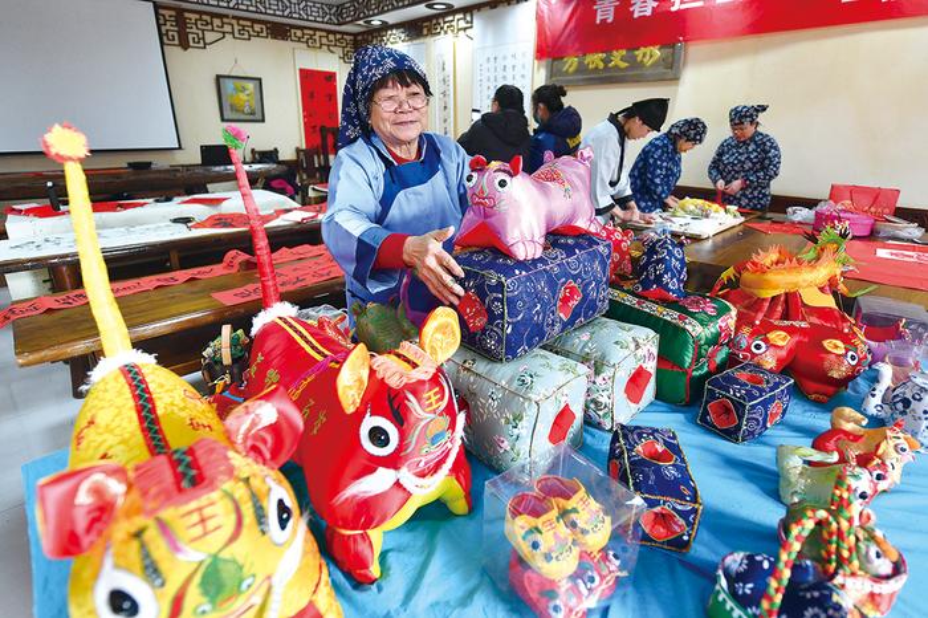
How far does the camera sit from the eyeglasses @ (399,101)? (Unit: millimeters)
1381
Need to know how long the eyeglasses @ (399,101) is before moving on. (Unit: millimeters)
119
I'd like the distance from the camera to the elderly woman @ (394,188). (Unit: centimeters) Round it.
144
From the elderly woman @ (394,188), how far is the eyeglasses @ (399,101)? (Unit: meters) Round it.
0.20
